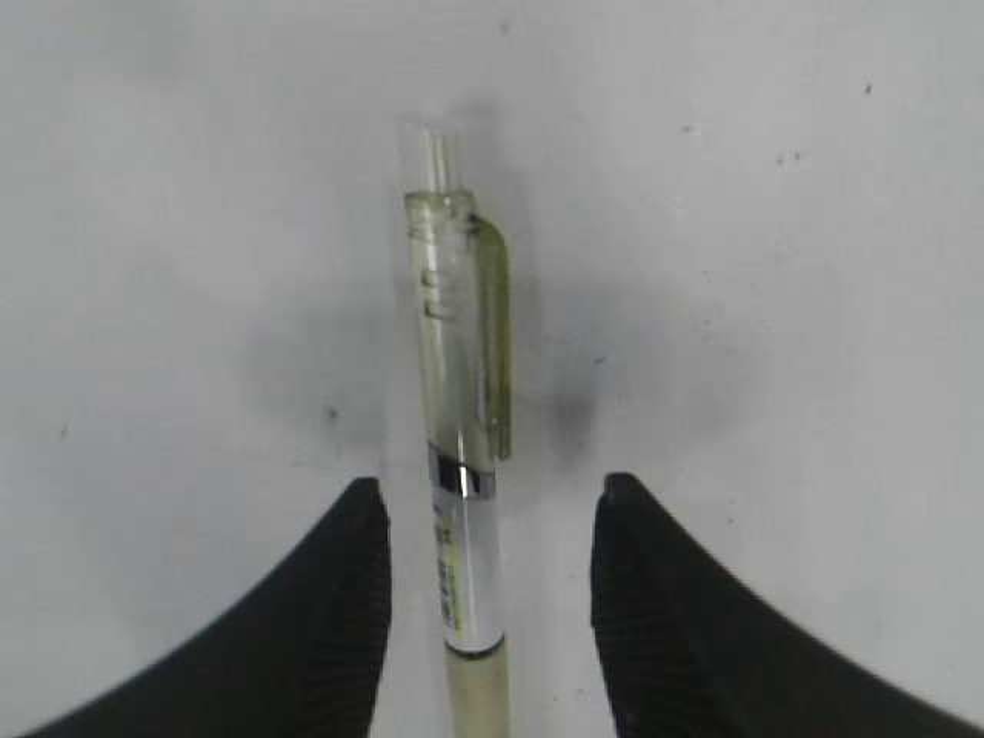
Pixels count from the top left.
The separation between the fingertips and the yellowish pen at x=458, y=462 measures 0.01 m.
